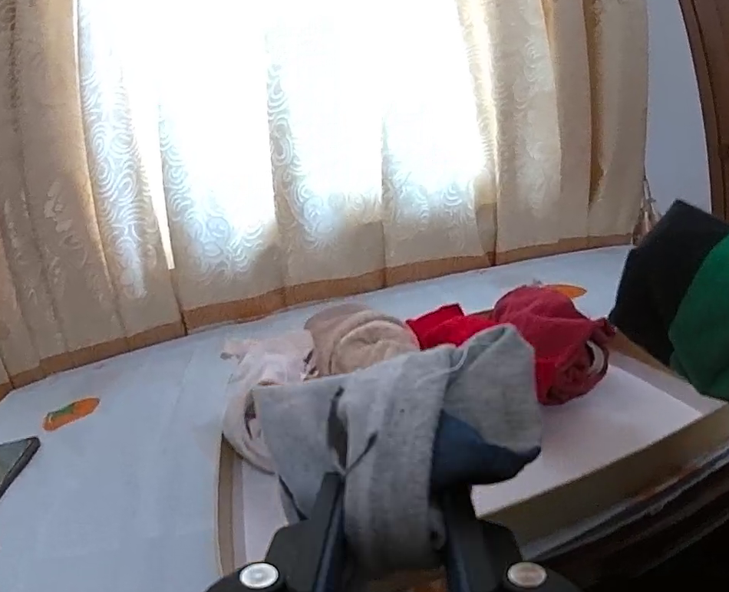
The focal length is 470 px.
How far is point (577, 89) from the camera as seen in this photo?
67.9cm

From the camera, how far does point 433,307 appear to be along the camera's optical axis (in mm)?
576

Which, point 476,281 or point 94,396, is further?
point 476,281

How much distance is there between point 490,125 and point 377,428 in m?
0.68

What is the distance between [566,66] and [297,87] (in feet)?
1.42

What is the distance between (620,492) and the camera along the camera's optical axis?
0.18 m

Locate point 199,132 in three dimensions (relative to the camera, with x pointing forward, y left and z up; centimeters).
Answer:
(58.7, 22.5, 22.8)

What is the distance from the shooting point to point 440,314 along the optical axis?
378 millimetres

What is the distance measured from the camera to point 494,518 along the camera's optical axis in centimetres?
16.8

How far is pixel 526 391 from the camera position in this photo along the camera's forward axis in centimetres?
11.5

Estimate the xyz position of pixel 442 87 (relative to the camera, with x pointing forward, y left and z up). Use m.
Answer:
(0.662, -0.112, 0.323)

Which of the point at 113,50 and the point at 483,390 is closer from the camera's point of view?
the point at 483,390

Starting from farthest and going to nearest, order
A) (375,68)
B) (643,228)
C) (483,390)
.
(643,228), (375,68), (483,390)

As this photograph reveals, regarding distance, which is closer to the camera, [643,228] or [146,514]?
[146,514]

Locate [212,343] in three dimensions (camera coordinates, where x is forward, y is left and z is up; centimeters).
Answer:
(59.3, 20.1, -5.9)

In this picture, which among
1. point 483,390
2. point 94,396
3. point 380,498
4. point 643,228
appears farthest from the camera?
point 643,228

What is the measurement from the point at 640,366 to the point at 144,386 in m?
0.49

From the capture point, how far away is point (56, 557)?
0.21 m

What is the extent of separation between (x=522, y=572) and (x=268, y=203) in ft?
2.06

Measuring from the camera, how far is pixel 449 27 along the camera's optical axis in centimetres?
64.7

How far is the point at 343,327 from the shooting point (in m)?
0.34

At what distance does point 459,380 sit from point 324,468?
0.127ft

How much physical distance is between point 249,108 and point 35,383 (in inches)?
20.39
